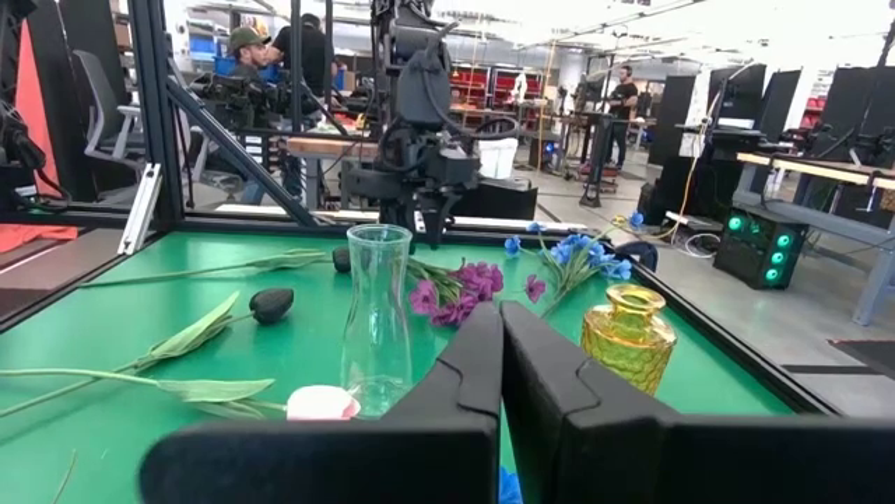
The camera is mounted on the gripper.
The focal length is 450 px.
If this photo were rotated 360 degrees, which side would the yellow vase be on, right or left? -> Right.
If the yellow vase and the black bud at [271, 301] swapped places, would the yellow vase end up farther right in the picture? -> No.
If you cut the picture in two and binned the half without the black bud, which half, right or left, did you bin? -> Right.
